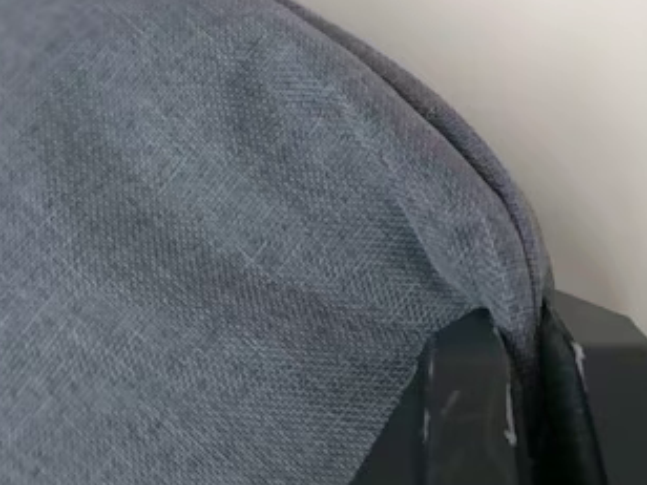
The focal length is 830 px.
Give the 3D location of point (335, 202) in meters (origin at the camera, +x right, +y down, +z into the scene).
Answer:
(0.002, -0.005, 0.099)

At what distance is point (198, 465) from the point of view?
99 millimetres

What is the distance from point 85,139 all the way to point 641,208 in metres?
0.076

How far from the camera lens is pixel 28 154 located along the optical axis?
0.115 metres

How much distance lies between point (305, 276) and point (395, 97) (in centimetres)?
2.4

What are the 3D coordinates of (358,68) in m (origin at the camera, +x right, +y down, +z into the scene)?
(0.005, -0.021, 0.101)

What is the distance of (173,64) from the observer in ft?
0.359

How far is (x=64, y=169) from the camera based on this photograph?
113 mm

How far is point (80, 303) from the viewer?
108mm

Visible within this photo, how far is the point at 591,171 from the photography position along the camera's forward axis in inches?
4.70

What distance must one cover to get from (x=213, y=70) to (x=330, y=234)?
2.6cm

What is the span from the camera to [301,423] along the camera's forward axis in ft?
0.317

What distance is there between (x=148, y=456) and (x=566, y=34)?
8.7 cm

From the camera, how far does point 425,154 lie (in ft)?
0.305

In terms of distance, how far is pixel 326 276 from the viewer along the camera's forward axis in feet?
0.328

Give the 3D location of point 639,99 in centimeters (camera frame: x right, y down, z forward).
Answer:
(4.8, -2.2, 12.1)
